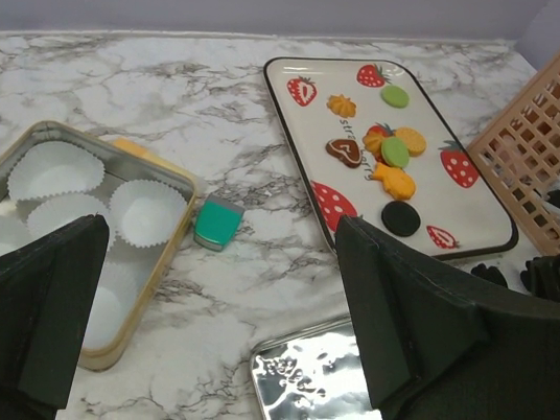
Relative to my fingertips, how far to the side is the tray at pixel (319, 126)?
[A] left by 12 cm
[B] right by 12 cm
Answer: B
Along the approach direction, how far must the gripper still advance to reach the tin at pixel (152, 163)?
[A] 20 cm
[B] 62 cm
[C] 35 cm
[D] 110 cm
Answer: A
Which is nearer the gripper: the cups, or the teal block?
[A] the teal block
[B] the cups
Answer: A
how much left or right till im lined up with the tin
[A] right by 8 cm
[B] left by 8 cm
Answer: B
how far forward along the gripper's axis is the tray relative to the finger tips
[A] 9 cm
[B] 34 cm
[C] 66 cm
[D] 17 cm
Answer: B
